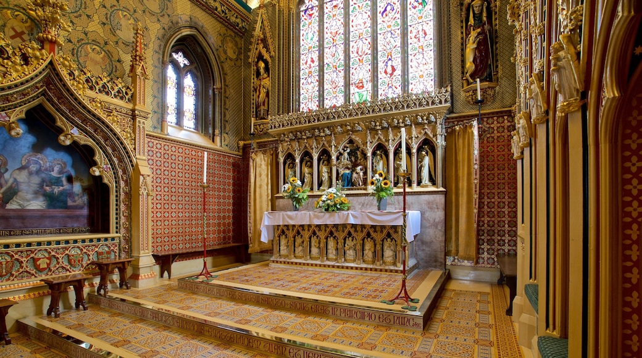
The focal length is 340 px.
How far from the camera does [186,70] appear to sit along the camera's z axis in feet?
31.9

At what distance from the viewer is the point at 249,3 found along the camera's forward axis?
37.4 ft

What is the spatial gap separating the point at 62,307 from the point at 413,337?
587 centimetres

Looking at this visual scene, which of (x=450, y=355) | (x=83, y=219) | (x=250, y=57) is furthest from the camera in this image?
(x=250, y=57)

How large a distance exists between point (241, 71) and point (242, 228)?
5.08 meters

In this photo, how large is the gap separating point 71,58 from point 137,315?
4.82 meters

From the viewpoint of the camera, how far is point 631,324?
5.95ft

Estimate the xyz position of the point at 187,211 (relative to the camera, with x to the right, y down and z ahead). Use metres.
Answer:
(-3.48, 0.85, 8.94)

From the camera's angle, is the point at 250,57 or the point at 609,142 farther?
the point at 250,57

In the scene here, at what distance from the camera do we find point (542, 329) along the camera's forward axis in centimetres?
287

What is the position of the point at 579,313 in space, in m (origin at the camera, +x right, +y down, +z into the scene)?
(1.59, 0.82, 2.10)

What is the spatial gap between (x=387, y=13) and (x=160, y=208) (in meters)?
7.81

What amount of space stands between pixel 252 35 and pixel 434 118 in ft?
22.1

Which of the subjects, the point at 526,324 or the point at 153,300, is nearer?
the point at 526,324

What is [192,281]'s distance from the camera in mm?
6543

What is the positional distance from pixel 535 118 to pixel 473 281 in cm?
513

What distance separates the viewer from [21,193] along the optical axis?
615 centimetres

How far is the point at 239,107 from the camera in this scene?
11.0 meters

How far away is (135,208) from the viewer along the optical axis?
7.36 meters

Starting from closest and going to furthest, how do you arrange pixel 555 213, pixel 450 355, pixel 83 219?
pixel 555 213 → pixel 450 355 → pixel 83 219

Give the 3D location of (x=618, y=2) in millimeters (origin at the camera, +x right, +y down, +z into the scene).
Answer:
(1418, -839, 1629)

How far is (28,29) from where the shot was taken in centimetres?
604

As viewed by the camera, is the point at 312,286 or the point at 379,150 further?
the point at 379,150
